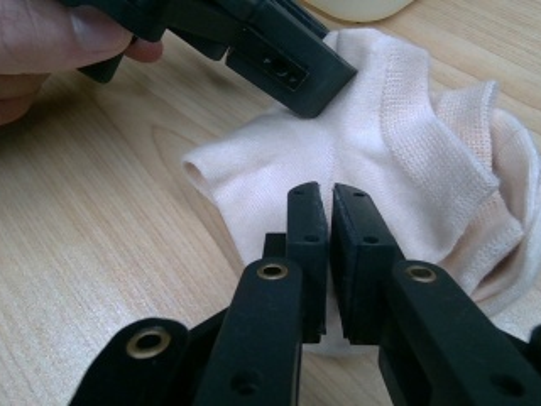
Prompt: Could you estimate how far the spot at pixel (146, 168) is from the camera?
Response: 0.143 m

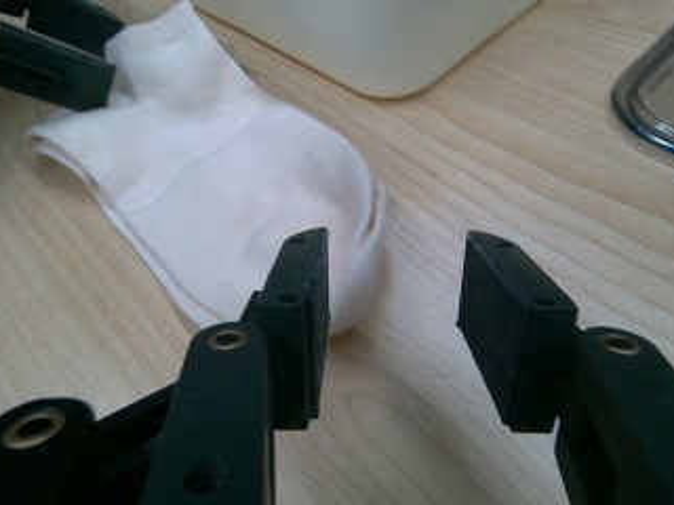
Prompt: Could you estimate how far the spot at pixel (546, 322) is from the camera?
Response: 0.071 m

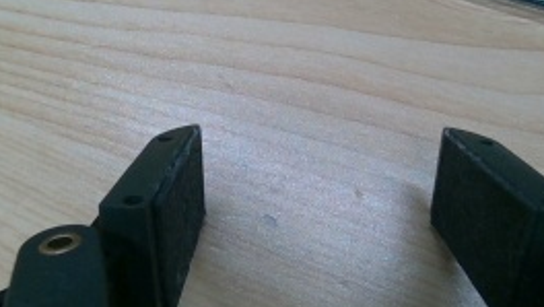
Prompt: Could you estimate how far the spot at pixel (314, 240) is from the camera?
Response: 0.104 m

